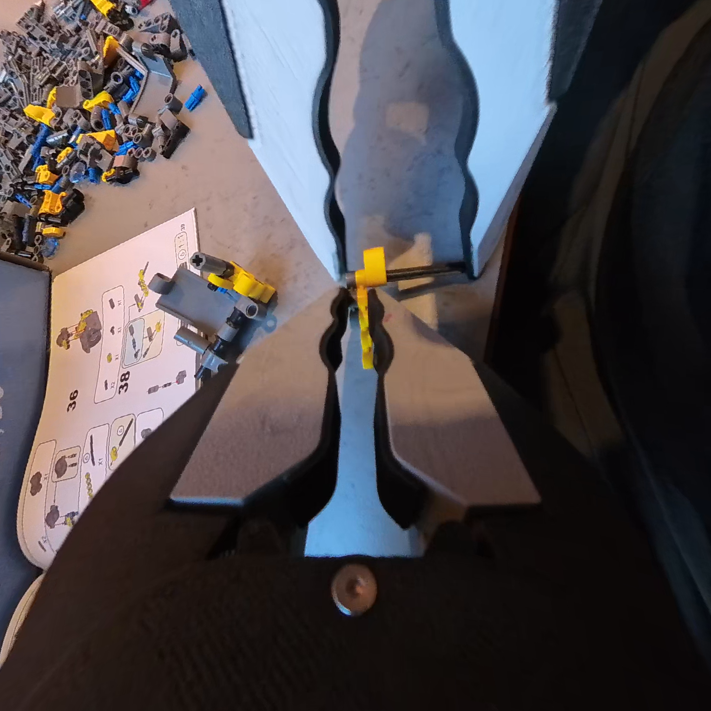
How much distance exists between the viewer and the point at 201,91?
8.60 inches

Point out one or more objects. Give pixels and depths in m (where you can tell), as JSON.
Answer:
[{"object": "black axle", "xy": [420, 272], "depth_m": 0.149}, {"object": "open instruction booklet", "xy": [105, 363], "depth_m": 0.223}, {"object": "yellow connector", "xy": [372, 265], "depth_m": 0.144}, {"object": "thin yellow beam", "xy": [365, 330]}]

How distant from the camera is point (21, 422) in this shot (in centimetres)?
22.9

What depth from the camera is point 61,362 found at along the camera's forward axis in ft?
0.791

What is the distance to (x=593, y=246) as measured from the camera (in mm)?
225

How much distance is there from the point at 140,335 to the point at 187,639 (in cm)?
20.2

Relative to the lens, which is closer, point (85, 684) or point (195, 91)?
point (85, 684)

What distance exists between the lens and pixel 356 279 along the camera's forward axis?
0.146 m

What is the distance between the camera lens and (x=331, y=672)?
0.151ft

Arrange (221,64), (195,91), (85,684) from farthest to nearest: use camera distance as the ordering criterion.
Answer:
(195,91), (221,64), (85,684)

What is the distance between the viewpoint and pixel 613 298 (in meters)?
0.192

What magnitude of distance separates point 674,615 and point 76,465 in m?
0.246

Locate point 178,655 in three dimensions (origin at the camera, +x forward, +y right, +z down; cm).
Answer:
(4.7, -2.1, 3.5)

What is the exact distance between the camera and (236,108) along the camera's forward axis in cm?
10.1

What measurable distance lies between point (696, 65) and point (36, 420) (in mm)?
377

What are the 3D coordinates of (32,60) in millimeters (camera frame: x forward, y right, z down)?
(288, -262, -242)

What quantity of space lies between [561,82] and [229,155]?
180 millimetres
